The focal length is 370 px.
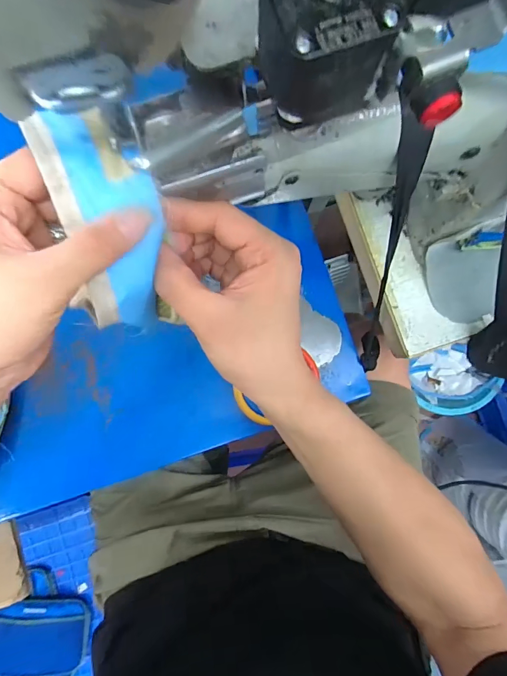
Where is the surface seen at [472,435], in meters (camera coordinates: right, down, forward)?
(0.586, 0.261, 1.002)

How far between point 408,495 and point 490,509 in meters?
0.846

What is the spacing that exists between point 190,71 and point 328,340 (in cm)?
32.9

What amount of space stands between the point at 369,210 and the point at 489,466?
2.768ft

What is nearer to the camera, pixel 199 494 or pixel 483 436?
pixel 199 494

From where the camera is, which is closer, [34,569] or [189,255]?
[189,255]

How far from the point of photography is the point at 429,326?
38.7 centimetres

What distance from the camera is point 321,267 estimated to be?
47.1cm

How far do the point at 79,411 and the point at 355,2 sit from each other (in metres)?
0.466

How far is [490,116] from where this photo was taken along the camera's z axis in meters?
0.237

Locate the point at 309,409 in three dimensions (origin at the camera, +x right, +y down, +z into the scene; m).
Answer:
(0.036, 0.046, 0.240)

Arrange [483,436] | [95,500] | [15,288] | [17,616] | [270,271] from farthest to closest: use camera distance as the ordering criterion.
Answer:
[483,436]
[17,616]
[95,500]
[270,271]
[15,288]

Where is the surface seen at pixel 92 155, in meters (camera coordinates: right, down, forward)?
(-0.086, -0.097, 0.199)

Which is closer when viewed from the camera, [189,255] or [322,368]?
[189,255]

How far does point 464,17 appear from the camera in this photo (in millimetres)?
139

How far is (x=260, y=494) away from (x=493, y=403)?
802 millimetres

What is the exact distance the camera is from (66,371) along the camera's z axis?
464 millimetres

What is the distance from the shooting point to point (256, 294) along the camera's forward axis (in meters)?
0.217

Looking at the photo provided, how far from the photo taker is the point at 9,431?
0.450 m

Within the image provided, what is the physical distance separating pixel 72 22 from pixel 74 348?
1.329 ft

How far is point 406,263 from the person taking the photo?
39.0 centimetres

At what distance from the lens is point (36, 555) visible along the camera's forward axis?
2.434 ft

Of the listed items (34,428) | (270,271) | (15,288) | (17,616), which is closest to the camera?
(15,288)
